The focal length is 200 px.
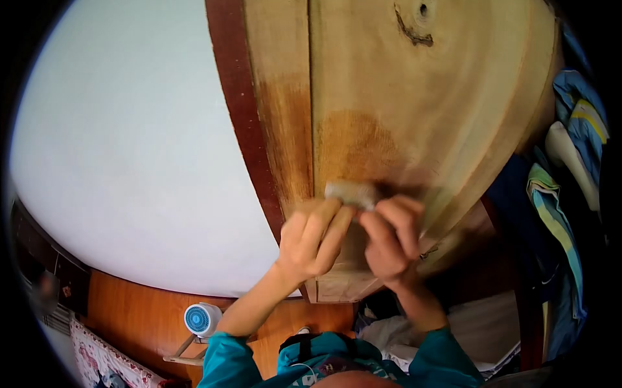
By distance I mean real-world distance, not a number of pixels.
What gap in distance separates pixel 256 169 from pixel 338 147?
0.10m

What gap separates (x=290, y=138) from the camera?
18.9cm

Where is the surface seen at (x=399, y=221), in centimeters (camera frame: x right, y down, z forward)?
(9.0, 3.3, 18.9)

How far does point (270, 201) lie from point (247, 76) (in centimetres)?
17.3

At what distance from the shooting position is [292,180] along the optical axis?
0.780ft

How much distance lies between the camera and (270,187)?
247 mm

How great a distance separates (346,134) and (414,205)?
103 mm

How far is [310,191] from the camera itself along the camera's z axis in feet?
0.83

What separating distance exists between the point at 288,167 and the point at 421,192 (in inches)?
7.48

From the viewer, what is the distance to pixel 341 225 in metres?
0.20

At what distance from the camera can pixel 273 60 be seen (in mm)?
127

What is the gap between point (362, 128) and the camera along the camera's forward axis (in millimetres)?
184

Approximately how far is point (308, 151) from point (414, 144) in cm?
11.7

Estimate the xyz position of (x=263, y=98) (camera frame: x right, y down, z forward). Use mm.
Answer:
(-41, -79, 154)

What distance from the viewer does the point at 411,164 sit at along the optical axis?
0.707ft

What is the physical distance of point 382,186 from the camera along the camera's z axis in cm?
25.6

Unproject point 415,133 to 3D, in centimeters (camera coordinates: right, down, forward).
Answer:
(10.9, -5.9, 18.3)

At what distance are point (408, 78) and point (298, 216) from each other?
0.17m
